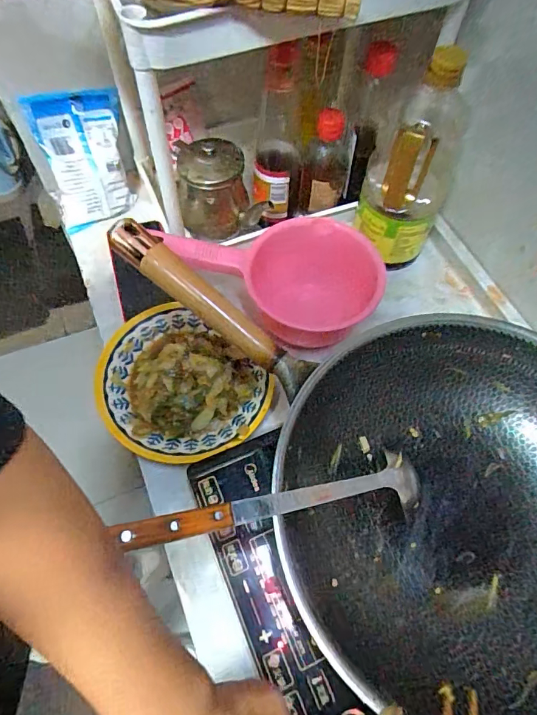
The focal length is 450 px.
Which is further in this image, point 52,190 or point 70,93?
point 52,190

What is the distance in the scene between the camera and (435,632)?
0.375m

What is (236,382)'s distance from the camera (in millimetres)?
517

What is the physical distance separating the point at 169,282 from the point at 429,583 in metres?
0.352

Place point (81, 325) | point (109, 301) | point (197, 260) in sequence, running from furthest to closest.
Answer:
point (81, 325) > point (109, 301) > point (197, 260)

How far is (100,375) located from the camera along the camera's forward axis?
51.4cm

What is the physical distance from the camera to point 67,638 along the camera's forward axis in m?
0.220

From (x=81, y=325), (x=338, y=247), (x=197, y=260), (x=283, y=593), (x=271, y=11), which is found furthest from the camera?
(x=81, y=325)

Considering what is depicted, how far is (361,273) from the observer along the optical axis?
577 mm

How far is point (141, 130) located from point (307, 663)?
661mm

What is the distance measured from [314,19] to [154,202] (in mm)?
361

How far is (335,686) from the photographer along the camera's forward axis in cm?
36.9

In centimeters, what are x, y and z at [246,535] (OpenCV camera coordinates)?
(-2.0, 16.4, 41.7)

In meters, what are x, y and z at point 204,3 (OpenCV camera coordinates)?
(-0.049, -0.273, 0.350)

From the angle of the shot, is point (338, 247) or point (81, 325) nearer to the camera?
point (338, 247)

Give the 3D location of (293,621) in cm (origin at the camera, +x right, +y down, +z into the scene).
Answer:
(2.1, 22.4, 38.6)

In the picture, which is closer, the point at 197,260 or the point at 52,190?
the point at 197,260

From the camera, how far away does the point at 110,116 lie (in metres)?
0.598

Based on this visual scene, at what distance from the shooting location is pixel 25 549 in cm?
21.0

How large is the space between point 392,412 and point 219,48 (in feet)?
1.208

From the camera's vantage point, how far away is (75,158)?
59.9 centimetres

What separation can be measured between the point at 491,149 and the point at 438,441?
1.164 ft

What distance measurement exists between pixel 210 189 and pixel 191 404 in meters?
0.262
